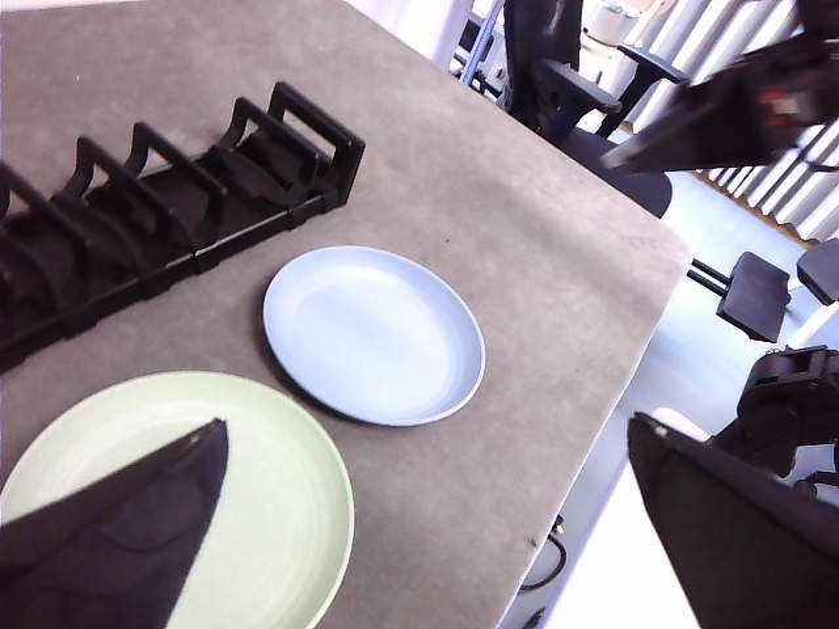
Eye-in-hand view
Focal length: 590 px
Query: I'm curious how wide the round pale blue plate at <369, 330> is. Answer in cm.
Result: approximately 20 cm
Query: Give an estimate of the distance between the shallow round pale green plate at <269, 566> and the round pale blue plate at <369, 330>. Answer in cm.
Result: approximately 23 cm
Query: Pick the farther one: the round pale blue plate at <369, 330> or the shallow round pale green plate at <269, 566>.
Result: the round pale blue plate
